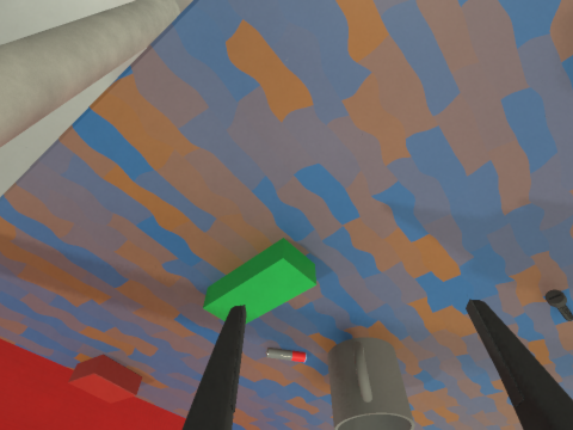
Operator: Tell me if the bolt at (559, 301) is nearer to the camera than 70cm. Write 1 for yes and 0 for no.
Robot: 1
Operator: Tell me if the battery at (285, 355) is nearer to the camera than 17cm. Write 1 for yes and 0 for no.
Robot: 0
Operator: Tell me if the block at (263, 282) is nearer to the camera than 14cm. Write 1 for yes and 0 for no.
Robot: 0
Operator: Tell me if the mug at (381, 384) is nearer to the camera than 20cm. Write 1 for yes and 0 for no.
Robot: 0
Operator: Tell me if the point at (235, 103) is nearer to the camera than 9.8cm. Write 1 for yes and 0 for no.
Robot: 0
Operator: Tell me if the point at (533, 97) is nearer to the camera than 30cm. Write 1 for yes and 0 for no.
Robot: 1
